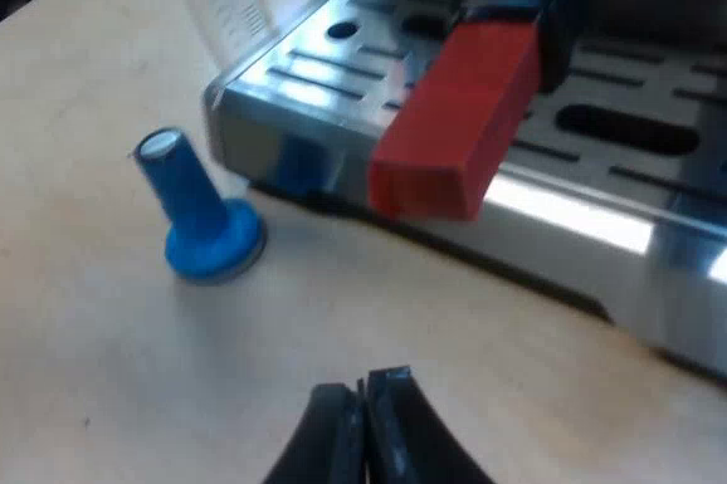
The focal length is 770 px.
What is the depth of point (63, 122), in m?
0.529
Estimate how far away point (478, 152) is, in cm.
15.1
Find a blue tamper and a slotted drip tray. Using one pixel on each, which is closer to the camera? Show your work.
Blue tamper: at (198, 216), depth ≈ 36.4 cm
Slotted drip tray: at (598, 216), depth ≈ 26.9 cm
Comparison: 26.9 < 36.4
Closer: slotted drip tray
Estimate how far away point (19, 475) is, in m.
0.331
